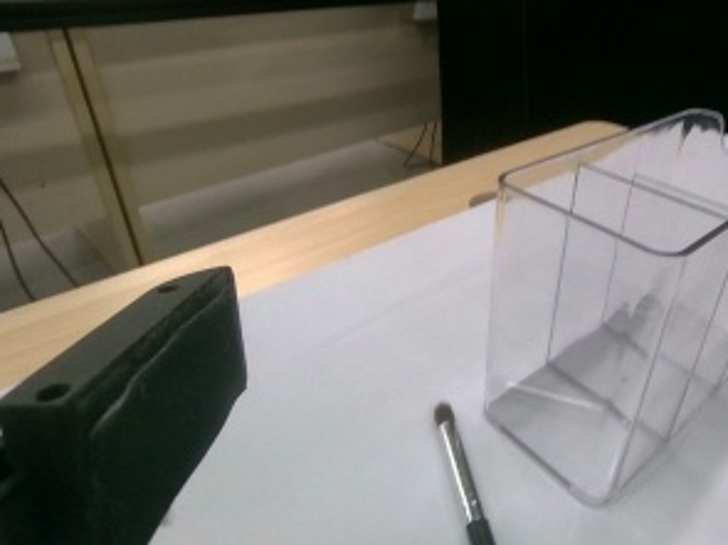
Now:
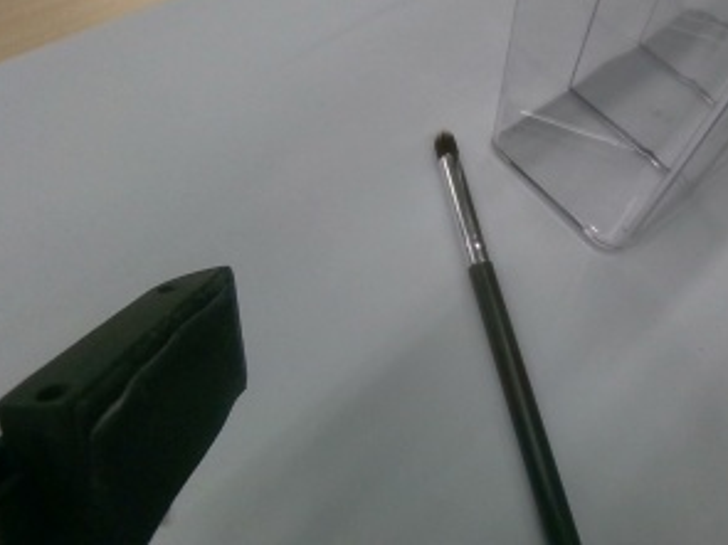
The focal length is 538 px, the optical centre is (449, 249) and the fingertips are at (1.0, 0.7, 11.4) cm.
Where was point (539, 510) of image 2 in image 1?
out of view
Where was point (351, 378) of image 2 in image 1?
out of view
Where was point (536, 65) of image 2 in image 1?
[515, 344]
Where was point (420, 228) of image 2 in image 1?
[421, 489]
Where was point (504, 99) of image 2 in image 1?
[490, 373]
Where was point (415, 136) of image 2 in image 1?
[418, 408]
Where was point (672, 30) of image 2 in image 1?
[626, 312]
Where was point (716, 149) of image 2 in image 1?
[674, 402]
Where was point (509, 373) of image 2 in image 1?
out of view
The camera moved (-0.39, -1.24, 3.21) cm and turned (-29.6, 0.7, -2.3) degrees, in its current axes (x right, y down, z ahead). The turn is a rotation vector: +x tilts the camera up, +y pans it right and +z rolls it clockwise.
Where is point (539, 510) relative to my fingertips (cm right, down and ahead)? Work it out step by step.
In image 1: out of view, so can't triangulate
Estimated depth ≈ 12.9 cm
Right of the camera = (x - centre x) * depth / focal length = (539 - 449) * 12.9 / 538 = 2.2 cm
Down from the camera = (y - centre y) * depth / focal length = (510 - 249) * 12.9 / 538 = 6.3 cm
Offset = (right, down, depth) - fingertips = (2.2, 6.3, 12.9) - (1.0, 0.7, 11.4) = (1.2, 5.6, 1.5) cm
Between the fingers? no
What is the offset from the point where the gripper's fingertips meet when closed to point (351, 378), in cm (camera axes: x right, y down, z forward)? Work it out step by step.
In image 1: out of view, so can't triangulate
Estimated depth ≈ 14.3 cm
Right of the camera = (x - centre x) * depth / focal length = (351 - 449) * 14.3 / 538 = -2.6 cm
Down from the camera = (y - centre y) * depth / focal length = (378 - 249) * 14.3 / 538 = 3.4 cm
Offset = (right, down, depth) - fingertips = (-2.6, 3.4, 14.3) - (1.0, 0.7, 11.4) = (-3.6, 2.7, 2.9) cm
Between the fingers? no
